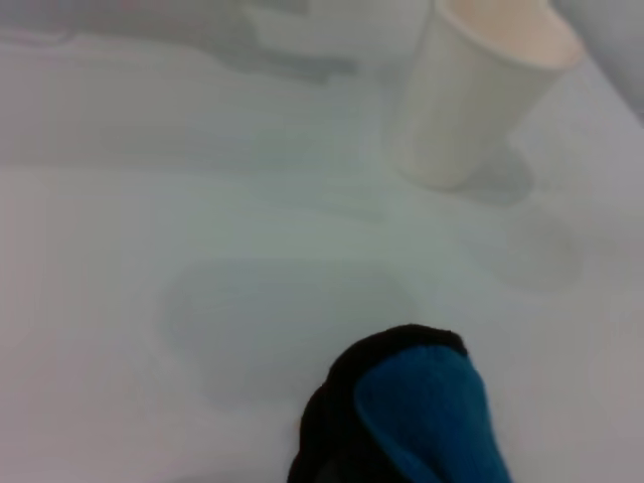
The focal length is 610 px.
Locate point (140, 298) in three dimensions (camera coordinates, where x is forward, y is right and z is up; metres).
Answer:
(0.258, -0.079, -0.023)

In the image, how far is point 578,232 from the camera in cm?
37.6

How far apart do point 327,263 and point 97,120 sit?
0.136 m

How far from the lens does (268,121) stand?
13.65 inches

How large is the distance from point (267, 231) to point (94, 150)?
0.091 m

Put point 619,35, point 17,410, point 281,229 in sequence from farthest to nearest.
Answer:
point 619,35 > point 281,229 > point 17,410

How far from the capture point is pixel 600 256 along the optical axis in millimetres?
369

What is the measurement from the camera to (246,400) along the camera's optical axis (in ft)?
0.804

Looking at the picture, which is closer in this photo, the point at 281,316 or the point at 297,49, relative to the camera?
the point at 281,316

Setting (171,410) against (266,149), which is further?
(266,149)

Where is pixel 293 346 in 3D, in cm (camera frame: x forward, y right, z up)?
(26.7, -1.6, -4.5)

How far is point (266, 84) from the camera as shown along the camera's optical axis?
0.368 m

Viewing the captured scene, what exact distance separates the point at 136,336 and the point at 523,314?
19.4cm

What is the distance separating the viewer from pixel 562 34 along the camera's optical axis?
0.328m

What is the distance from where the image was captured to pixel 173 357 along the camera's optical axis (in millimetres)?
246

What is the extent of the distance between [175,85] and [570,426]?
270mm

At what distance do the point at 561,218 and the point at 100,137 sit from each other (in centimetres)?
27.0

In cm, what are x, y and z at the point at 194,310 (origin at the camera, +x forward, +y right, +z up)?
(26.2, -5.8, -2.9)

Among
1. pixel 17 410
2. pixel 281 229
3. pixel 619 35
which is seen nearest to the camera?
pixel 17 410

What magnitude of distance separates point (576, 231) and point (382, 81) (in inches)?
6.27

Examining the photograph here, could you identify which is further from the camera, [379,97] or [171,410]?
[379,97]

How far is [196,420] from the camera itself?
0.769 feet

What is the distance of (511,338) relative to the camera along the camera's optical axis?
1.012ft
